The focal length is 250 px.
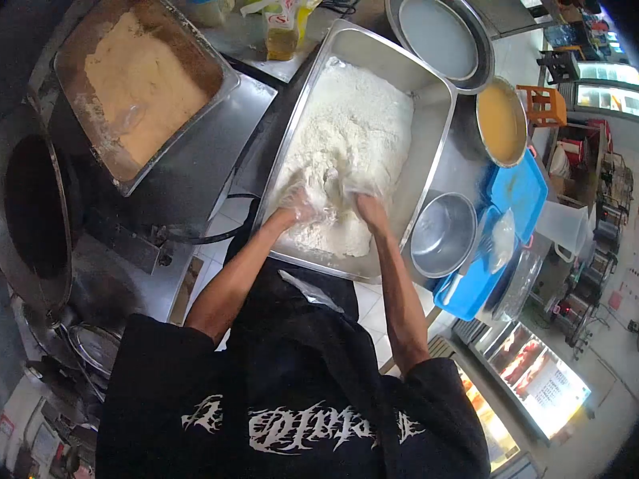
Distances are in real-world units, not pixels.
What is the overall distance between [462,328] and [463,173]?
1.926 meters

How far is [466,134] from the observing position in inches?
25.32

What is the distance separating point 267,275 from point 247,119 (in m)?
0.358

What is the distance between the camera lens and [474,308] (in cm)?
88.5

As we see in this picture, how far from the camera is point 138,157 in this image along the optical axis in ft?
1.409

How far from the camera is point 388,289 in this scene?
44.9 centimetres

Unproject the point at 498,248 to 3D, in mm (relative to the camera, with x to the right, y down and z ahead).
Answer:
(654, 34, 723)

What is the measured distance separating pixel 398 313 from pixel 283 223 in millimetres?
270

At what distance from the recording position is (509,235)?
0.690 metres

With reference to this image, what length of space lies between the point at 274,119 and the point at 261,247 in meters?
0.456

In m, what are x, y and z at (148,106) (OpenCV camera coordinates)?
(-0.385, -0.307, 0.400)

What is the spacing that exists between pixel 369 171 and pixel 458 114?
15.19 inches

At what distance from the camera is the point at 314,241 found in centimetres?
58.7

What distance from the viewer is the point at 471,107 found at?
608 millimetres

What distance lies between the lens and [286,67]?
18.48 inches

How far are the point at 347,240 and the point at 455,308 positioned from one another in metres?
0.563

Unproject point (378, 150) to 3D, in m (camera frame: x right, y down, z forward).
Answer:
(0.154, -0.226, 0.588)

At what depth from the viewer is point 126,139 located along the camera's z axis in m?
0.405
